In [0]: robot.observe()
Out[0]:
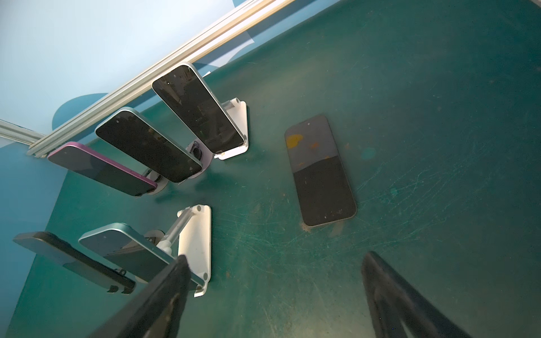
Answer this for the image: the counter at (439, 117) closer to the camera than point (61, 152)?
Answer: yes
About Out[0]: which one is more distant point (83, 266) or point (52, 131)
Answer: point (52, 131)
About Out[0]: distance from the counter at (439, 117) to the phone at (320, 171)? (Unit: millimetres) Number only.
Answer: 155
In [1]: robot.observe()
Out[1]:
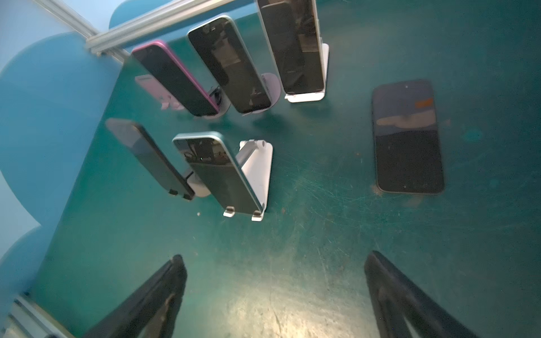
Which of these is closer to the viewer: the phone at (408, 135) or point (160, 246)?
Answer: phone at (408, 135)
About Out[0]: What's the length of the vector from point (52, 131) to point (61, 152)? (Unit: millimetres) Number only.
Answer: 536
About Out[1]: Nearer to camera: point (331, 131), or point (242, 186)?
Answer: point (242, 186)
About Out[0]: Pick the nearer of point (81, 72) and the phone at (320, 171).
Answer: phone at (320, 171)
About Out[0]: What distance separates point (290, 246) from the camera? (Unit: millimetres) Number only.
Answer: 253
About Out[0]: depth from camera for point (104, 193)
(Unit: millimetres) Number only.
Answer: 498
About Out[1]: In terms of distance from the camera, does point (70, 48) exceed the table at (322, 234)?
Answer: yes
